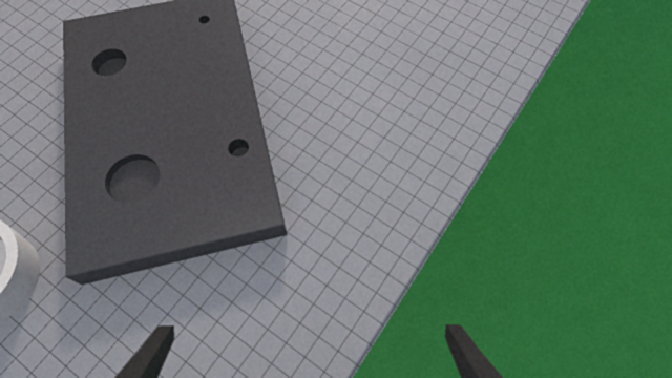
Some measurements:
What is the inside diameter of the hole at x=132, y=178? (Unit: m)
roughly 0.026 metres
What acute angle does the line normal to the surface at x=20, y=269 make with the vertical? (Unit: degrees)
roughly 86°
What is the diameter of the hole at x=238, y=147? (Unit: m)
roughly 0.010 metres
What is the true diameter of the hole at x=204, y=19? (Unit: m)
roughly 0.006 metres
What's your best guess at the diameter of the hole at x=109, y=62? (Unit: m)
roughly 0.019 metres
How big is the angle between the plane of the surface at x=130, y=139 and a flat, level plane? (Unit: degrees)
roughly 0°
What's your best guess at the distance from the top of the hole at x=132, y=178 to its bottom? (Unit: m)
roughly 0.005 metres
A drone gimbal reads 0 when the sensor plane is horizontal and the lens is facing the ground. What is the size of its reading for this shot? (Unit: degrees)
roughly 25°
